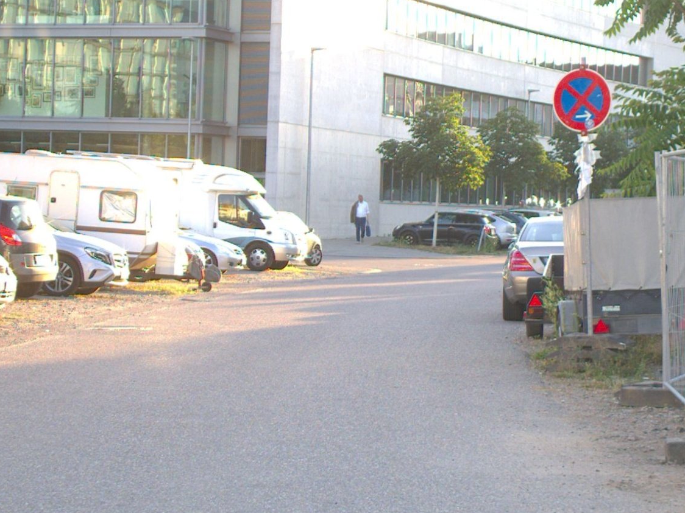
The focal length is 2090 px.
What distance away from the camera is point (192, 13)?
250ft

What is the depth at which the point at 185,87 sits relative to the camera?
7601cm

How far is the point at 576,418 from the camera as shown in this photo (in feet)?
50.7

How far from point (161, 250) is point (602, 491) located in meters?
27.9

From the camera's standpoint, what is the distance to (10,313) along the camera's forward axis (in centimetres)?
2792

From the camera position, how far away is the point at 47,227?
1242 inches

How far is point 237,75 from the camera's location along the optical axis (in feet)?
255

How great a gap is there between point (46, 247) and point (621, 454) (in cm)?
1943

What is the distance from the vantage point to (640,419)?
15.4 meters

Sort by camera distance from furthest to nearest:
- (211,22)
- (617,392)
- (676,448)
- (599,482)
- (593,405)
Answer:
1. (211,22)
2. (617,392)
3. (593,405)
4. (676,448)
5. (599,482)

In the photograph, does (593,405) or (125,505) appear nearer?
(125,505)

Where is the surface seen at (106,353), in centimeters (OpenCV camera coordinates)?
(-243, 99, 2146)

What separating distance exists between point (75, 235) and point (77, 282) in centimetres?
79

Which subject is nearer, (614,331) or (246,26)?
(614,331)

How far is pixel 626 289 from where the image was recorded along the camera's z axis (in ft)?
66.4

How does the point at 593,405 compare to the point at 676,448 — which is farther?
the point at 593,405

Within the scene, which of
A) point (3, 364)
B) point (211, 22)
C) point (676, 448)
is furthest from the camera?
point (211, 22)

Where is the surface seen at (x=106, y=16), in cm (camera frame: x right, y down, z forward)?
(-879, -891, 7758)

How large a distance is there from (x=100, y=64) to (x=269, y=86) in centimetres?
637

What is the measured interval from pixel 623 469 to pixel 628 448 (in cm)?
122

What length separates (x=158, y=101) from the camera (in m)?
76.4

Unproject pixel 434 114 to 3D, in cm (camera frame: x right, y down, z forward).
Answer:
(331, -508, 7523)

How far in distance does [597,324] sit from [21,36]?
6051cm
